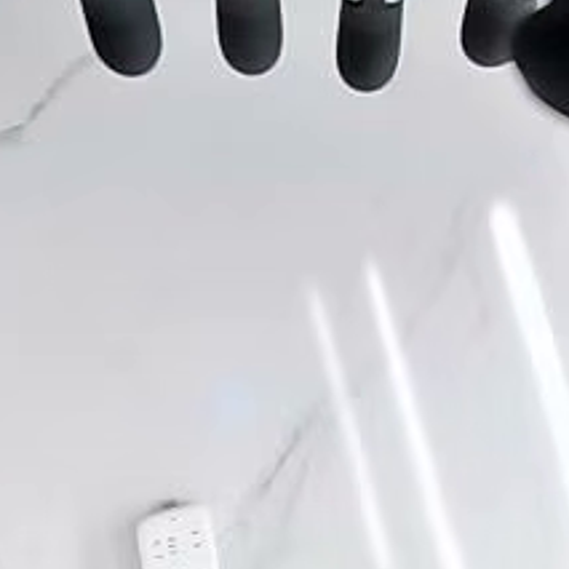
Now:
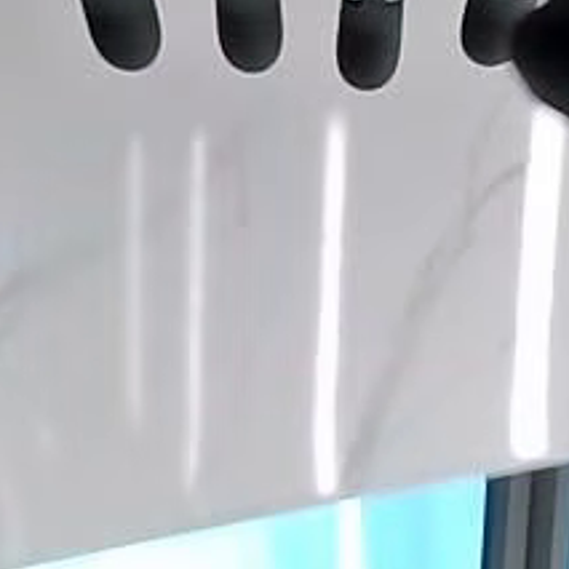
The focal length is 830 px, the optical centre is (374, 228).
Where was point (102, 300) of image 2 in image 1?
[381, 434]
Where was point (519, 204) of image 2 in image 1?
out of view
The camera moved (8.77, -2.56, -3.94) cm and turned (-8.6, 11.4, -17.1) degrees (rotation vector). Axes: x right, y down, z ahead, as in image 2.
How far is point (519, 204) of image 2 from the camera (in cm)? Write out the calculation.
In image 1: out of view, so can't triangulate
Estimated depth ~ 118.8 cm
